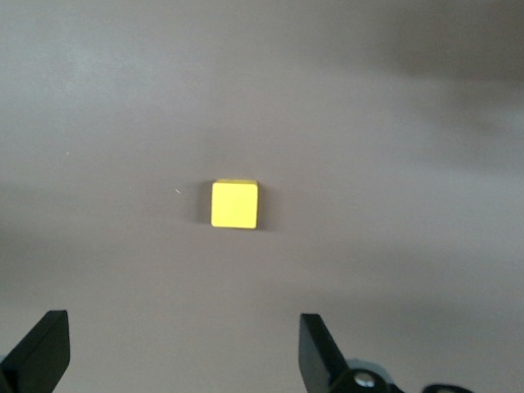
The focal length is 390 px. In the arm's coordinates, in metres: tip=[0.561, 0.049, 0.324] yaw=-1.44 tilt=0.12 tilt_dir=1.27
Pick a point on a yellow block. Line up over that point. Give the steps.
Yellow block: at (235, 198)
Where the gripper would land: (228, 217)
Offset right in the image ≈ 0.008 m
Offset up in the image ≈ 0.021 m
Image right, in the arm's axes = (cos(yaw), sin(yaw)) = (cos(-1.44), sin(-1.44)) = (0.130, -0.991)
Image up, in the arm's axes = (-sin(yaw), cos(yaw)) = (0.991, 0.130)
Move = offset right · image right + offset up · image up = 0.008 · (0.130, -0.991) + 0.021 · (0.991, 0.130) = (0.022, -0.005) m
Target = tip + move = (0.561, 0.049) + (0.022, -0.005) = (0.583, 0.044) m
Distance to move = √(0.022² + (-0.005)²) = 0.023 m
Lined up to begin with (within 0.02 m)? 0.023 ≥ 0.02, so no
